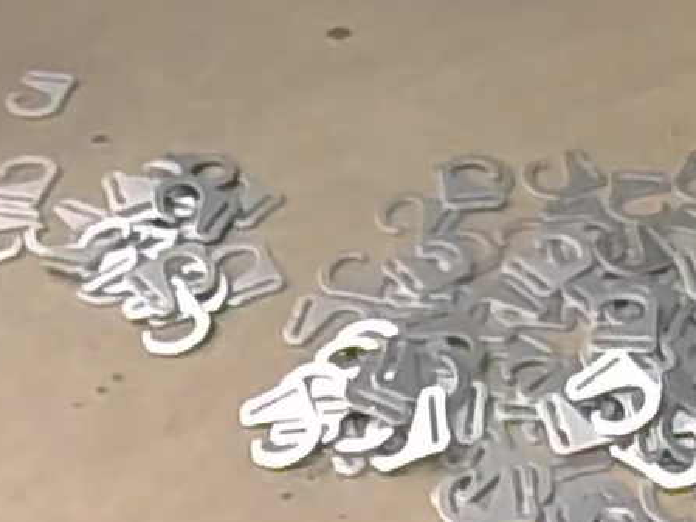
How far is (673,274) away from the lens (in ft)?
2.083

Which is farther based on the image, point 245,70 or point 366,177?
point 245,70

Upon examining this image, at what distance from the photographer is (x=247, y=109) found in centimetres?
78.5

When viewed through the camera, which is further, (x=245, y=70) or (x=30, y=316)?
(x=245, y=70)

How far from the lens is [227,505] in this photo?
559 millimetres

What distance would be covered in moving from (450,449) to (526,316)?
0.096m

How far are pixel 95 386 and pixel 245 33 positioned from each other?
0.321 m

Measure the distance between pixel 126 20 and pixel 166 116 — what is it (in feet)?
0.411

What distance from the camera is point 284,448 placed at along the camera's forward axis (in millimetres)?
578

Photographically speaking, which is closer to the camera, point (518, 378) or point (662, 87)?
point (518, 378)

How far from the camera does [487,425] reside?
57.8cm

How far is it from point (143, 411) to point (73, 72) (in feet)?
1.000

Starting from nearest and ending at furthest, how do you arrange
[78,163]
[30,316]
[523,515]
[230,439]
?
[523,515], [230,439], [30,316], [78,163]

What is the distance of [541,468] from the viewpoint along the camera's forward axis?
0.553 metres

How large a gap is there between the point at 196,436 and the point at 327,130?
0.241 metres

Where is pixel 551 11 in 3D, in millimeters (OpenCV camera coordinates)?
(137, -169, 835)

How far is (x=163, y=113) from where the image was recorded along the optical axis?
789mm

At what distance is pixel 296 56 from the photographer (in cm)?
82.4

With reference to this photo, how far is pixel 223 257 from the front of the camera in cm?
67.9

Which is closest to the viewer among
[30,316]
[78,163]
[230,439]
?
[230,439]

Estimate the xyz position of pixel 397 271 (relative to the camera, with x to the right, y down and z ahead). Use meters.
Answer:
(0.026, 0.006, 0.659)

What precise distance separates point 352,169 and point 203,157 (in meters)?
0.088

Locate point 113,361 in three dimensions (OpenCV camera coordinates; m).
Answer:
(-0.116, 0.051, 0.632)
